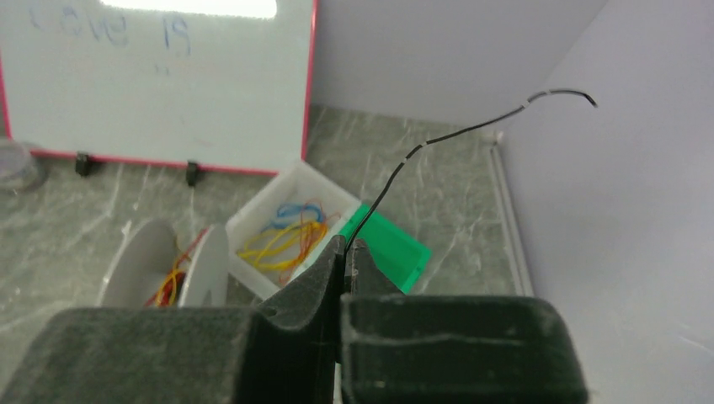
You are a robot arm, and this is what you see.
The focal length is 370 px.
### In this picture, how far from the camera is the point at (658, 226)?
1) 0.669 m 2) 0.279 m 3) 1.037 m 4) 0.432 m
4

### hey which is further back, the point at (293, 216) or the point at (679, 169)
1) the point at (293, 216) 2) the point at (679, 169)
1

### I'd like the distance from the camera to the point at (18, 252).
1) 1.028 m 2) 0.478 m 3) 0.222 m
2

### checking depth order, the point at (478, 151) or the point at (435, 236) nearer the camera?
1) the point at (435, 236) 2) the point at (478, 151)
1

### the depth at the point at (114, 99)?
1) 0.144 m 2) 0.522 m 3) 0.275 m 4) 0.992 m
2

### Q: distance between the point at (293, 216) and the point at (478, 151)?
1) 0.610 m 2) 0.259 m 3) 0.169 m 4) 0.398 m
4

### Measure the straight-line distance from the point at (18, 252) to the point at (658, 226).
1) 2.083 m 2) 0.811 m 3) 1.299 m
2

